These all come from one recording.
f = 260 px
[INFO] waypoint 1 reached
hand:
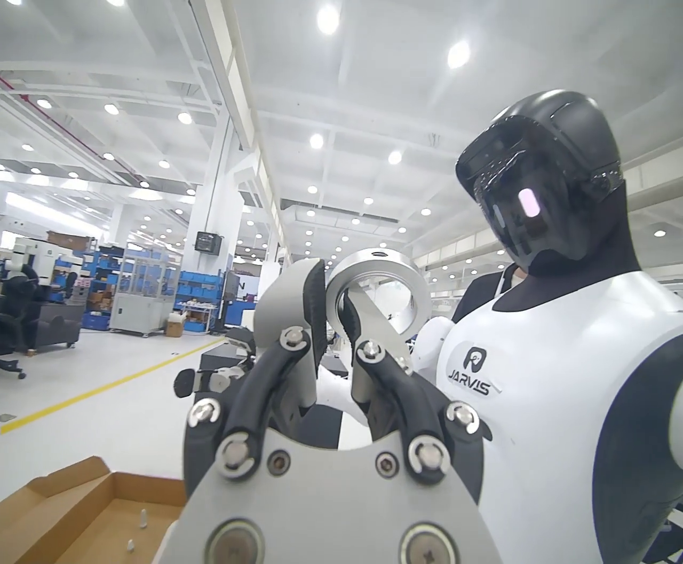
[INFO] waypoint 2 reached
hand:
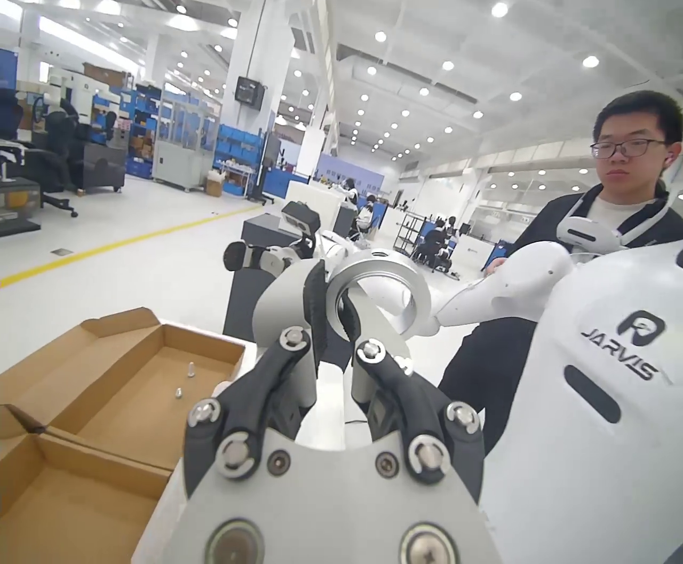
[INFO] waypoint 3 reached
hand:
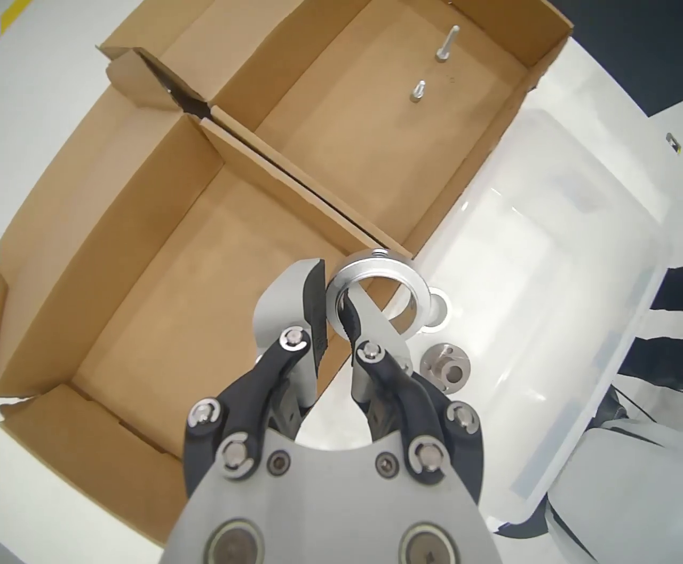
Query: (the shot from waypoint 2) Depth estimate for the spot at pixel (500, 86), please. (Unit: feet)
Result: I'd estimate 20.0 ft.
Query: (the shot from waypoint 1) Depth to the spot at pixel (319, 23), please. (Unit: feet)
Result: Estimated at 13.4 ft.
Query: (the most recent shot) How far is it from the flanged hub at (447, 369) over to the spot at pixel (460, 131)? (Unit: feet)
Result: Approximately 0.9 ft.
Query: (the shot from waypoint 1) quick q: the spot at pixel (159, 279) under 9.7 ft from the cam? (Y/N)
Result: N.
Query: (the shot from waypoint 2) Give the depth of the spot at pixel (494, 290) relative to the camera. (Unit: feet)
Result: 1.6 ft.
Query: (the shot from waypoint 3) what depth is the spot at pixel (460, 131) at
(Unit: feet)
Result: It's 0.9 ft away.
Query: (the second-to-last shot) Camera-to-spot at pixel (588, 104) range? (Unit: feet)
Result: Roughly 17.5 ft from the viewpoint.
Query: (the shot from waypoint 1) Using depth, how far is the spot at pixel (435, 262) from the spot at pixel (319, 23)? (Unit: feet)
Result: Approximately 26.0 ft.
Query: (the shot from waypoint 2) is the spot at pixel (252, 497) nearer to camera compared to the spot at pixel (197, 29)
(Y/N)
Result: Y.
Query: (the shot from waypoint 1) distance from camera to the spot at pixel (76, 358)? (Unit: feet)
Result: The depth is 10.9 ft.
